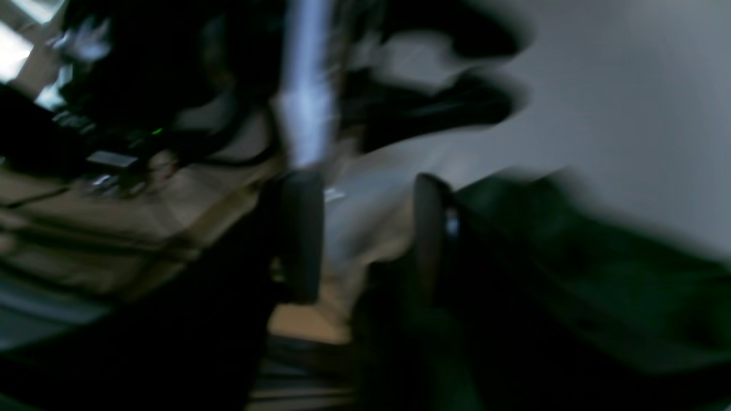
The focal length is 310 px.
How far is the surface at (530,36) away from the surface at (620,197) in inches? No need to be exact. Just the number.
6
What's the distance from my viewpoint to the surface at (726,139) in inches? No need to be exact. Just the number.
7
distance from camera to the surface at (620,197) in inches? No need to be exact. Just the number.
8
Is the surface at (530,36) farther from the camera than the surface at (723,40), or is it the other way around?
surface at (530,36)
Tell me how far it is between the surface at (726,139) and the surface at (723,40). Report lengths in inches. No need to be exact. Just the number.
3
